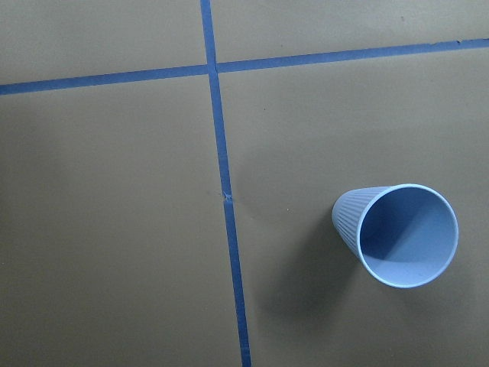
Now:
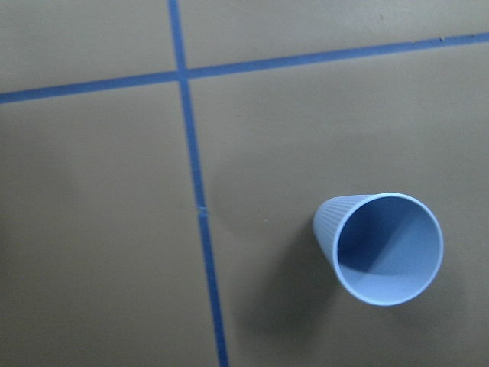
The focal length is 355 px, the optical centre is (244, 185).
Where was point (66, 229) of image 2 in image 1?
[99, 212]
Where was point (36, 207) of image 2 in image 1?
[71, 190]
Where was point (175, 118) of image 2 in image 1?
[205, 109]
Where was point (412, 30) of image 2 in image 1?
[432, 32]
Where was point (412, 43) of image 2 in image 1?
[431, 44]
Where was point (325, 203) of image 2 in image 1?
[345, 194]
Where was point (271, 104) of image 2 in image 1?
[296, 99]
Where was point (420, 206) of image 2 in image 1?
[438, 196]
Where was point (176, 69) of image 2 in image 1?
[205, 63]
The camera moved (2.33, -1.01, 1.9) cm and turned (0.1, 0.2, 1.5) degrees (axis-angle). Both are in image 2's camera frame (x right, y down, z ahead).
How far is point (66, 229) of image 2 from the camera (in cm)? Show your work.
In image 1: (99, 212)
Lens distortion: small
Without the rotation = (99, 212) rotated by (-0.1, -0.2, -1.5) degrees = (98, 216)
Disparity in x = 98 - 66 = 32 px
Pixels from centre = 98 - 244 = -146 px
Depth = (focal length * move right - pixels from centre * move ahead) / disparity = (355 * 2.33 - (-146) * 1.9) / 32 = (827.15 - (-277.4)) / 32 = 1104.55 / 32 = 34.5 cm
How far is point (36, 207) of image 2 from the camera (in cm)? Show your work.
In image 1: (71, 190)
Lens distortion: small
Without the rotation = (71, 190) rotated by (-0.1, -0.2, -1.5) degrees = (70, 195)
Disparity in x = 70 - 36 = 34 px
Pixels from centre = 70 - 244 = -174 px
Depth = (focal length * move right - pixels from centre * move ahead) / disparity = (355 * 2.33 - (-174) * 1.9) / 34 = (827.15 - (-330.6)) / 34 = 1157.75 / 34 = 34.1 cm
